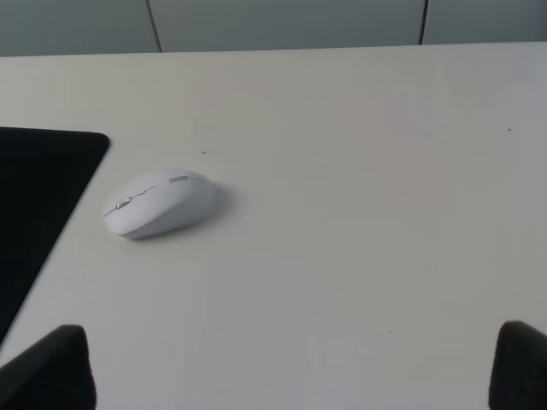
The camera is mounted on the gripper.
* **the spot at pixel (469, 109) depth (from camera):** 59.4 centimetres
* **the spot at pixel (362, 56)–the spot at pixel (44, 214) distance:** 43.8 centimetres
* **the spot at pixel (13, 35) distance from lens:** 84.5 centimetres
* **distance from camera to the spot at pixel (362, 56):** 69.2 centimetres
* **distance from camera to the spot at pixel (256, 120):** 59.9 centimetres
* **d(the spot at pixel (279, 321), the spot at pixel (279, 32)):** 53.8 centimetres
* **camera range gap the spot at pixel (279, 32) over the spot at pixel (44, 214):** 30.6 centimetres
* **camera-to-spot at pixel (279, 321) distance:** 41.0 centimetres
